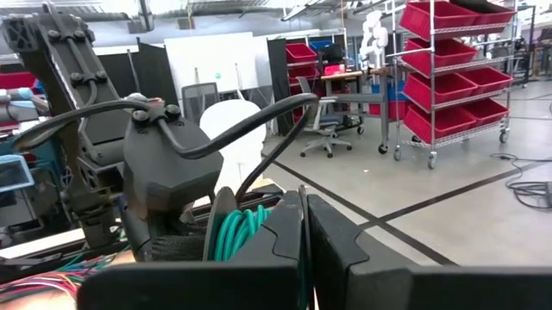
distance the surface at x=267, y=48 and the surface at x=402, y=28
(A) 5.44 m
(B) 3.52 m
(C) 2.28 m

C

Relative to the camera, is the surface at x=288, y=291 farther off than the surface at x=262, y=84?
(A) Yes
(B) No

B

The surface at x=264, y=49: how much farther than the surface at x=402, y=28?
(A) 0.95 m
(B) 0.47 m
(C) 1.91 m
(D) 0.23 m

C

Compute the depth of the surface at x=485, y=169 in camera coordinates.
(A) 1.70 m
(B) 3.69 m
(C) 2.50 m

C

